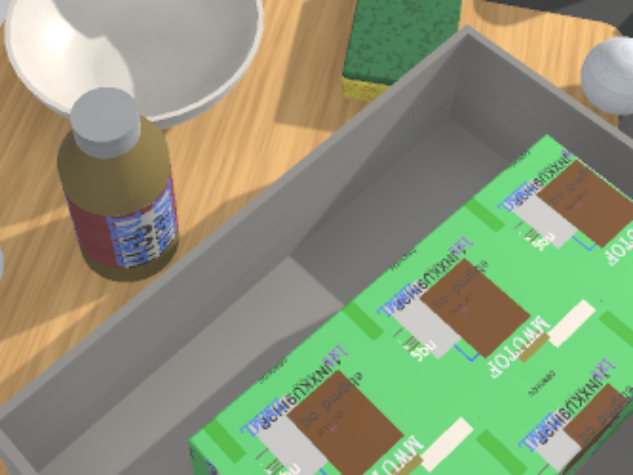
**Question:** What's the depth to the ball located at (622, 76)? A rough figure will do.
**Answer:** ~59 cm.

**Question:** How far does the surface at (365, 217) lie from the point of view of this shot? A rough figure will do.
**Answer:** ~58 cm.

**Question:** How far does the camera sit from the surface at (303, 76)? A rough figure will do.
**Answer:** ~63 cm.

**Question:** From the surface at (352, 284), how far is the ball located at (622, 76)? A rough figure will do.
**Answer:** ~18 cm.

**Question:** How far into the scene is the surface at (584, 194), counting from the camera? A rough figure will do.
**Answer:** ~50 cm.

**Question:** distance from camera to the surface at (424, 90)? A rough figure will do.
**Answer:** ~56 cm.

